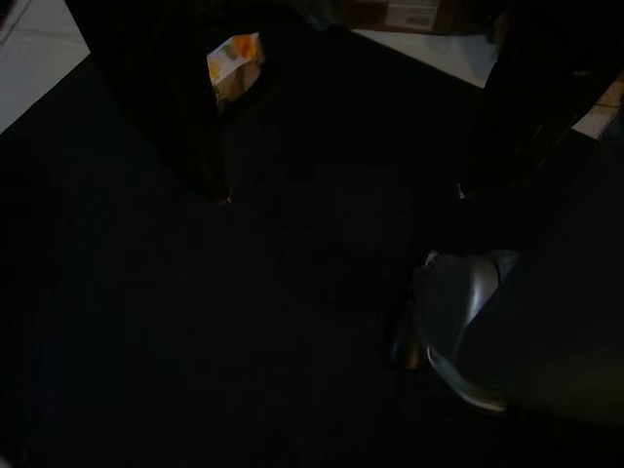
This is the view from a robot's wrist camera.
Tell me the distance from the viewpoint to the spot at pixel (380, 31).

78.4 centimeters

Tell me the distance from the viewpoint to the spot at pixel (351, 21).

77.9 centimeters

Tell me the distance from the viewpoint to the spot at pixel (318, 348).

60.3 centimeters

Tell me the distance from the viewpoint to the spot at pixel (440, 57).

74.3 centimeters

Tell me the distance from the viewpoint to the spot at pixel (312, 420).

57.8 centimeters

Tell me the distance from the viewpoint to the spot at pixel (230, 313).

63.2 centimeters

